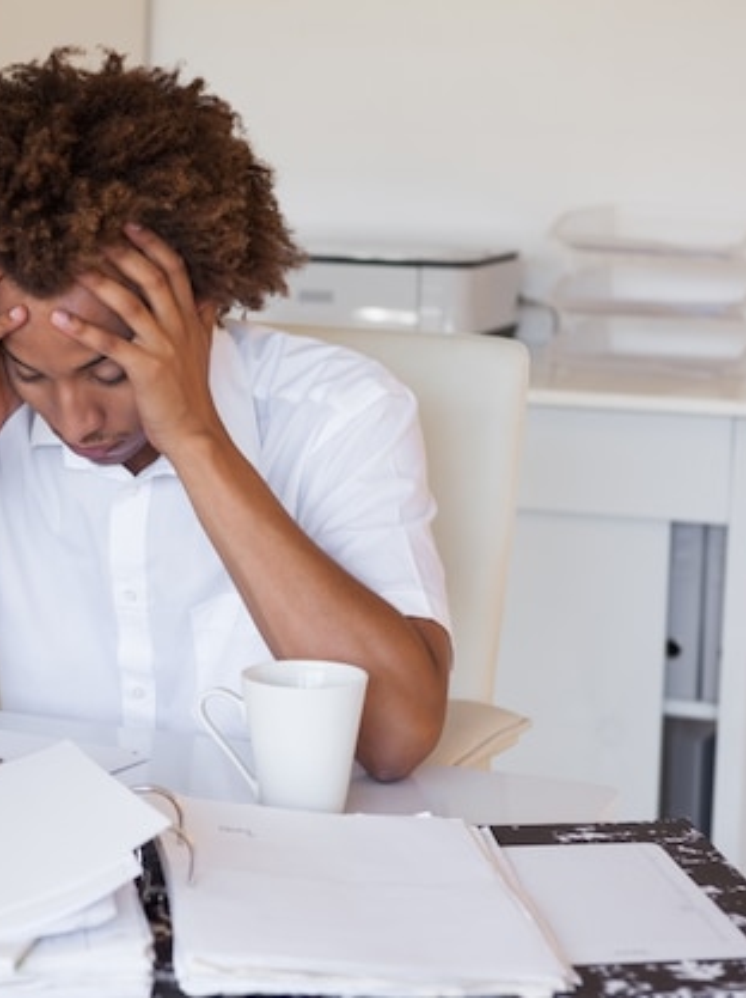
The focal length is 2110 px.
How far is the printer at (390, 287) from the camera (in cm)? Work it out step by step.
Edges: (265, 307), (519, 307)
Actual span: about 34.9 cm
Span in the image = 519 - 265 = 254 px
Depth = focal length * actual span / span in the image = 2110 * 34.9 / 254 = 289.9 cm
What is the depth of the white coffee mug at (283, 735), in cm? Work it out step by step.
Edges: (197, 716), (362, 716)
Actual span: about 10.5 cm
Span in the image = 362 - 197 = 165 px
Depth = focal length * actual span / span in the image = 2110 * 10.5 / 165 = 134.3 cm
